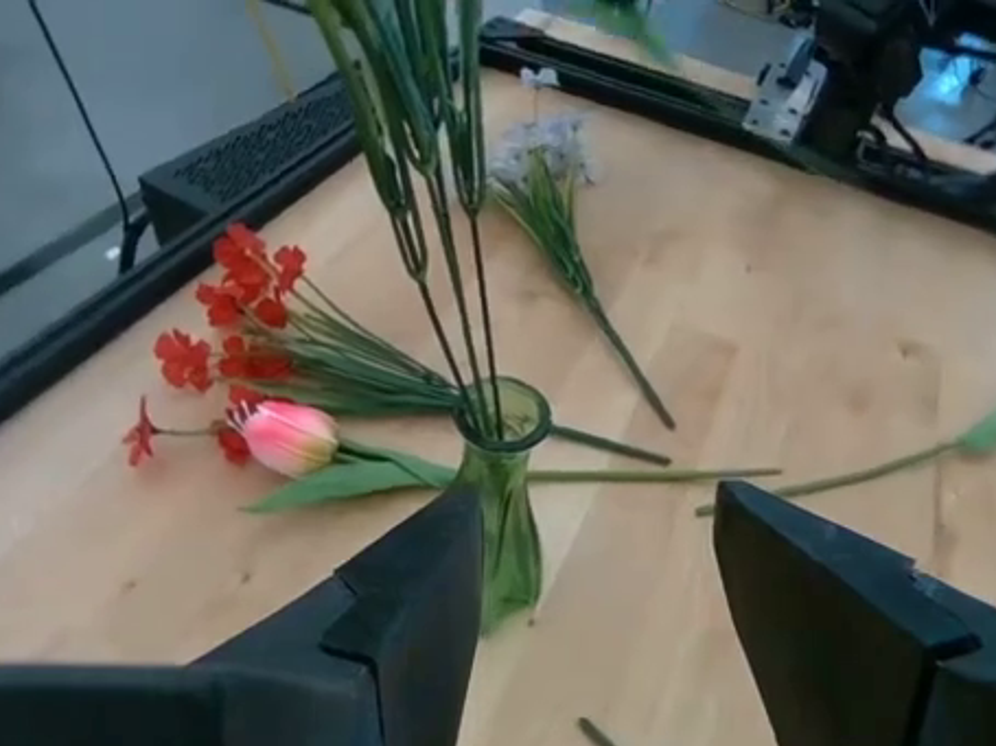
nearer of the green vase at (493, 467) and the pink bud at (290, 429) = the green vase
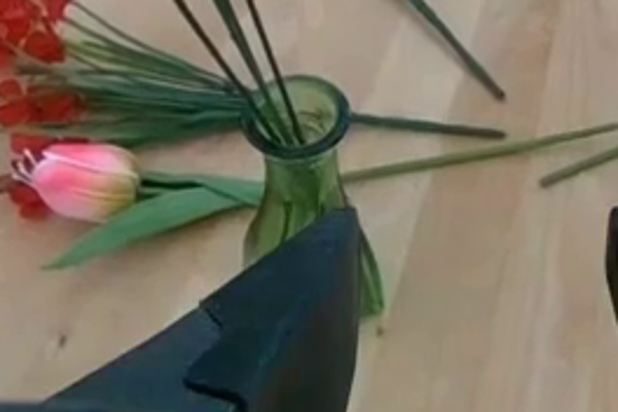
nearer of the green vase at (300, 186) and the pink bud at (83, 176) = the green vase
